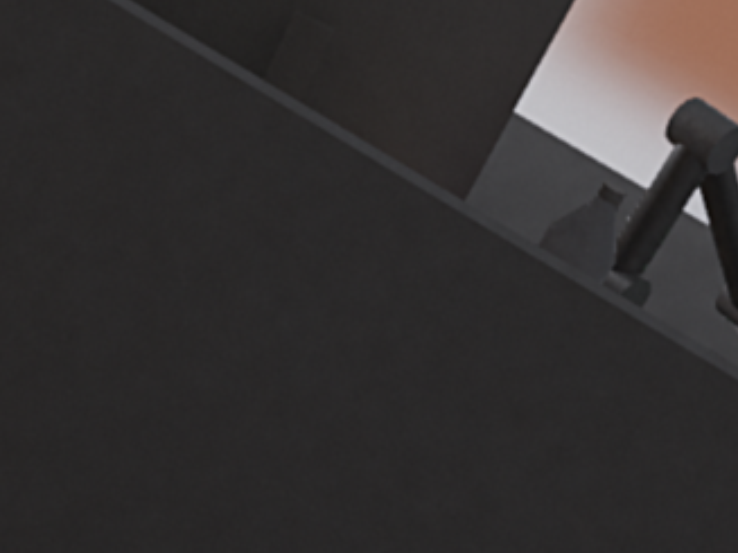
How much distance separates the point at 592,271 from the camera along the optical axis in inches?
55.34

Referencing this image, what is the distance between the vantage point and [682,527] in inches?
27.72

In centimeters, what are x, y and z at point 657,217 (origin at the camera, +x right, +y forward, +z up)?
(35.5, 150.4, 7.2)

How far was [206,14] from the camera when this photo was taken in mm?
1574

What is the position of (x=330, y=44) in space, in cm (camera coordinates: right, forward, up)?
(-5.0, 158.3, 30.1)

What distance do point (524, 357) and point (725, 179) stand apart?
88.4 cm

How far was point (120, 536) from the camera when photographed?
32.94 inches

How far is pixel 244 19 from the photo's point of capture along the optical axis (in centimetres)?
157.4

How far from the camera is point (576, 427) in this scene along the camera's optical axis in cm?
70.9

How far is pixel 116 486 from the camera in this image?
0.827 metres

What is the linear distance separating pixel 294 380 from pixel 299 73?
875mm

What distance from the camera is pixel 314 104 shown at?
5.310 feet

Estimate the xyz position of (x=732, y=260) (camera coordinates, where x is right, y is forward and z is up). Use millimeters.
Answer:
(474, 1600, 20)

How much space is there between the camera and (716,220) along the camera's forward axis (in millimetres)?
1555
